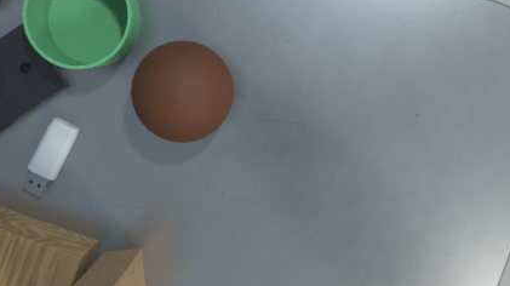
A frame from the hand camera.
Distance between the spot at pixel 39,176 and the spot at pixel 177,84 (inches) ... 5 in
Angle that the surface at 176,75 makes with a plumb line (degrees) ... 71°
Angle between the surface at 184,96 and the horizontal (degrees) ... 10°
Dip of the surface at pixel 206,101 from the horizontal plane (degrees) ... 35°
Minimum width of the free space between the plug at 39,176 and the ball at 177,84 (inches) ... 2 in
